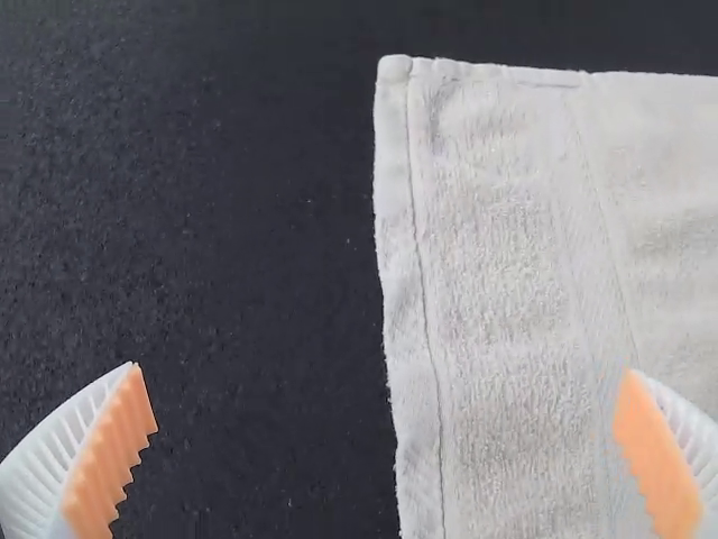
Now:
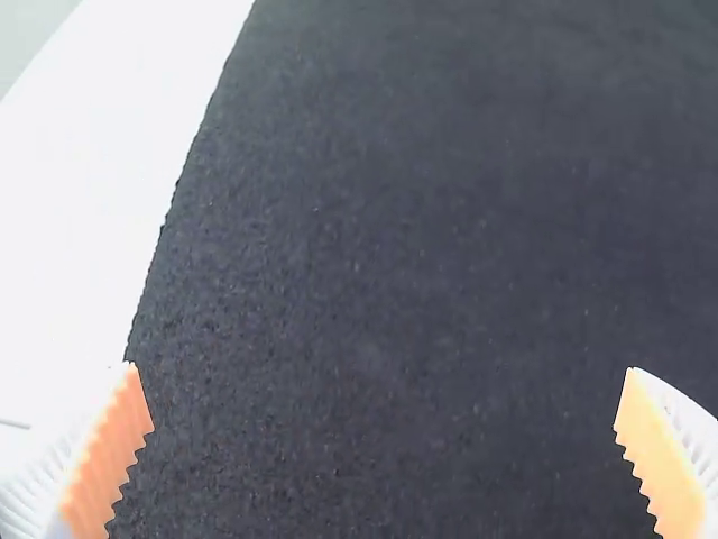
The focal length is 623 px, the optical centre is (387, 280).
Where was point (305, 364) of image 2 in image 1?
[5, 351]
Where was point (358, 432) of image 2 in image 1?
hidden
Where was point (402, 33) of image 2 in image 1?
out of view
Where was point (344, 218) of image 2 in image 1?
[57, 149]
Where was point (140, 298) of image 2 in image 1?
out of view
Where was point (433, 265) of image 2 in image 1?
[143, 196]
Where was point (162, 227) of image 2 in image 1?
out of view
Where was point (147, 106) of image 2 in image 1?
out of view
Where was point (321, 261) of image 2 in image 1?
[27, 211]
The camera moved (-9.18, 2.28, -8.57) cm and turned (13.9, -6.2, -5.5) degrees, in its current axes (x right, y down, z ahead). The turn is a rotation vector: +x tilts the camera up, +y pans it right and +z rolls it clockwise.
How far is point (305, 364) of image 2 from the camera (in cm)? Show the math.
Match in image 1: (5, 351)
Lens distortion: too large to triangulate
Estimated depth ≈ 28.2 cm
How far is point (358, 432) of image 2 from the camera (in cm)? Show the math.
Match in image 1: hidden, so can't triangulate
Estimated depth ≈ 26.1 cm
